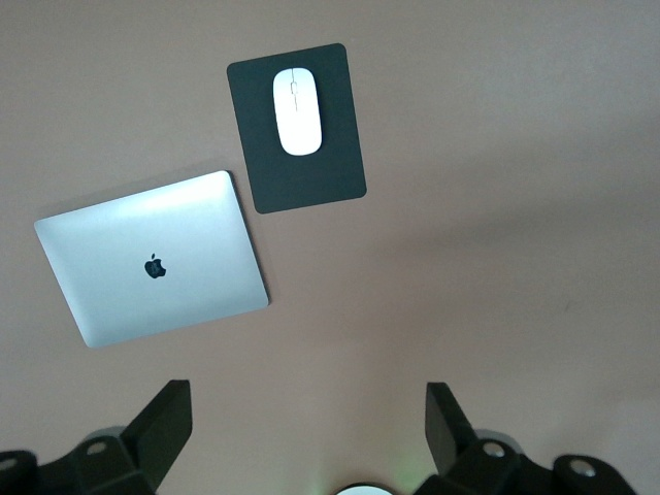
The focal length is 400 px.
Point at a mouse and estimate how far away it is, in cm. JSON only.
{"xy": [294, 85], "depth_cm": 53.0}
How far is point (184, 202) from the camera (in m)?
0.577
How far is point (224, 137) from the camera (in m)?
0.565
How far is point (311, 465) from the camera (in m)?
0.692
